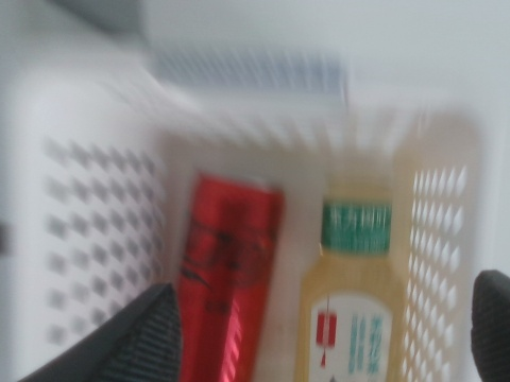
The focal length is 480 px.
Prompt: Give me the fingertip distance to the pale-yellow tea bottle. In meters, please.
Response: 0.132

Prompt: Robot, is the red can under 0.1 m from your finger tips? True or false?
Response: false

